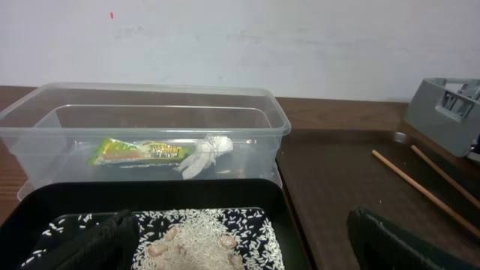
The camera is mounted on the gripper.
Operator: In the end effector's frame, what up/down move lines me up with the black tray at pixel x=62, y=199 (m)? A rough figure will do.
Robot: 0.10 m down.
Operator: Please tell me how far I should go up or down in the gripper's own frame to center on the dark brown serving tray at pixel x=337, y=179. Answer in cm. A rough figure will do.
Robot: 15 cm down.
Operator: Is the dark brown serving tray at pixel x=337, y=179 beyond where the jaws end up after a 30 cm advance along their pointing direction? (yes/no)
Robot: No.
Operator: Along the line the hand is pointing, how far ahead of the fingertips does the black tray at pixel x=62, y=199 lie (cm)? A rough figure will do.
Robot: 13 cm.
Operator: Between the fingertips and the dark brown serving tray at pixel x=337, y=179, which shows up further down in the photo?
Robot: The fingertips.
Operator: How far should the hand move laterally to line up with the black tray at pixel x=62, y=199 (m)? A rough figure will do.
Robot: 0.19 m to the left.
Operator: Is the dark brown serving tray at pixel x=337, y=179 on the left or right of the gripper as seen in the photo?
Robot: Right.
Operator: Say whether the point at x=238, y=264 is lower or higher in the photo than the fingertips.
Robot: Lower.
